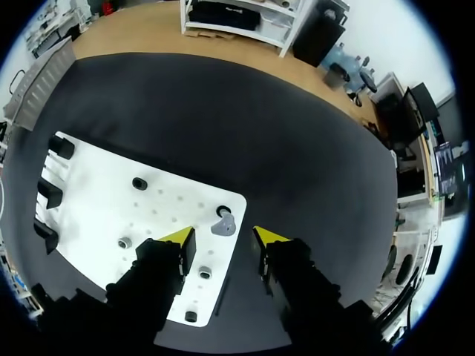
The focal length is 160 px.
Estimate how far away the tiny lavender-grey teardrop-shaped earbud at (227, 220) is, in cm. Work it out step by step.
True size: about 1.8 cm
Endpoints: (220, 235), (231, 213)
Apparent size = sqrt((231 - 220)^2 + (235 - 213)^2) = 25 px
Distance from the camera = focal length * true size / apparent size = 160 * 1.8 / 25 = 11.5 cm
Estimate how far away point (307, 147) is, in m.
0.176
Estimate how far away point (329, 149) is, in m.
0.183
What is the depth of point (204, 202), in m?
0.140
